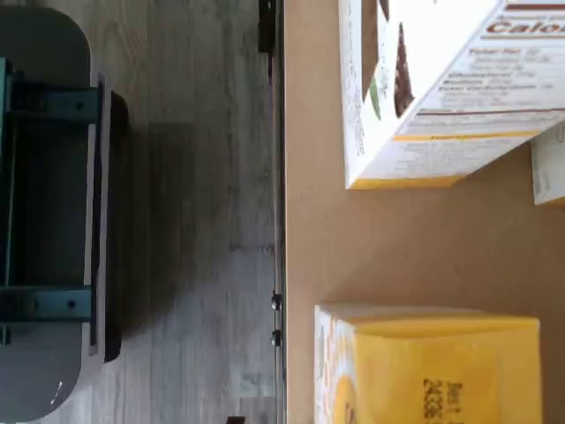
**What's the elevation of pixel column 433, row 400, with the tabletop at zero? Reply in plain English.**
Pixel column 433, row 400 is 13.3 cm above the tabletop.

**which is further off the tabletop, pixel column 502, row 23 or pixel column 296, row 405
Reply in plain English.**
The one that's higher is pixel column 502, row 23.

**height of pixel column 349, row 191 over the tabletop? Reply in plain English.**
Measured up from the tabletop, pixel column 349, row 191 is at 0.0 cm.

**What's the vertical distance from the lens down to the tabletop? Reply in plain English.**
The camera is 25.4 cm above the tabletop.

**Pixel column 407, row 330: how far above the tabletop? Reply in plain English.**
Measured up from the tabletop, pixel column 407, row 330 is at 13.0 cm.

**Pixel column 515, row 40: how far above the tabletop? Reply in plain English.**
Pixel column 515, row 40 is 15.9 cm above the tabletop.

